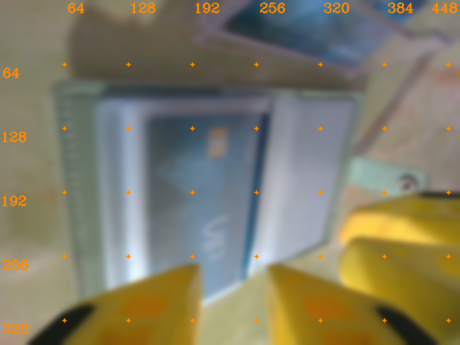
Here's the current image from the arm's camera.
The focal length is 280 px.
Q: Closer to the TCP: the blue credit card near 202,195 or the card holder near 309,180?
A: Pretty sure it's the blue credit card.
